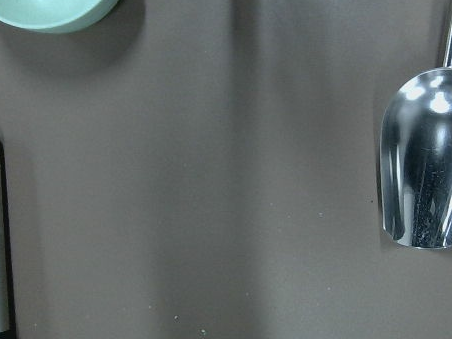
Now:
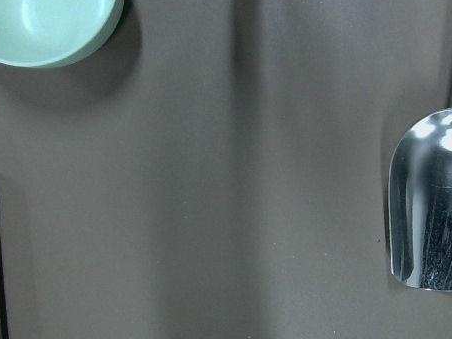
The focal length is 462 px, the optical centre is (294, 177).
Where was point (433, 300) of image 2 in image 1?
[424, 258]
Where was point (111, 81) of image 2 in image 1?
[115, 49]
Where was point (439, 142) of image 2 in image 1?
[428, 105]
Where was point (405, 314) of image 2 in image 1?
[396, 272]
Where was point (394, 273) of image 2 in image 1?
[386, 232]
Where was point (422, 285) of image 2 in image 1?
[413, 244]
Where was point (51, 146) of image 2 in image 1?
[57, 111]
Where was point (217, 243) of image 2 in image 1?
[216, 204]
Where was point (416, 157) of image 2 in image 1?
[406, 119]
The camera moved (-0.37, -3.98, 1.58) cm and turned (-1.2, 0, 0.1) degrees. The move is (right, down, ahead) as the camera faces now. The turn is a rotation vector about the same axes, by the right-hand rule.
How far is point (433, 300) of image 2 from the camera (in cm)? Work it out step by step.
In image 1: (424, 258)
Lens distortion: small
Without the rotation = (424, 258) rotated by (1.2, 0, -0.1) degrees = (424, 248)
Shift in y = 248 - 300 = -52 px
Pixels from centre = 248 - 177 = 71 px
Depth = (focal length · move down - pixels from centre · move ahead) / shift = (462 · (-3.98) - 71 · 1.58) / (-52) = (-1838.76 - 112.18) / (-52) = -1950.94 / (-52) = 37.5 cm
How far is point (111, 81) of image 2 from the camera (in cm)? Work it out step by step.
In image 1: (115, 49)
Lens distortion: small
Without the rotation = (115, 49) rotated by (1.2, 0, -0.1) degrees = (114, 39)
Shift in y = 39 - 81 = -42 px
Pixels from centre = 39 - 177 = -138 px
Depth = (focal length · move down - pixels from centre · move ahead) / shift = (462 · (-3.98) - (-138) · 1.58) / (-42) = (-1838.76 - (-218.04)) / (-42) = -1620.72 / (-42) = 38.6 cm
